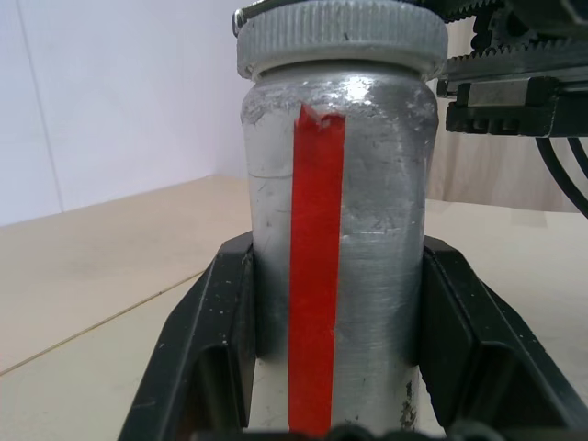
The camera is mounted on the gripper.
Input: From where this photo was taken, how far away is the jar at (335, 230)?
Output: The camera is 0.066 meters from the jar at (335, 230).
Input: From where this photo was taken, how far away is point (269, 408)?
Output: The camera is 0.084 meters from point (269, 408).
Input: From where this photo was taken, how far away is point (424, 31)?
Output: The camera is 0.063 meters from point (424, 31).
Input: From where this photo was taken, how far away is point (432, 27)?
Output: The camera is 0.064 meters from point (432, 27).
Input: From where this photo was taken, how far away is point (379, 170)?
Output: The camera is 0.065 meters from point (379, 170).
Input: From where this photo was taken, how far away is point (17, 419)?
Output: The camera is 0.202 meters from point (17, 419).
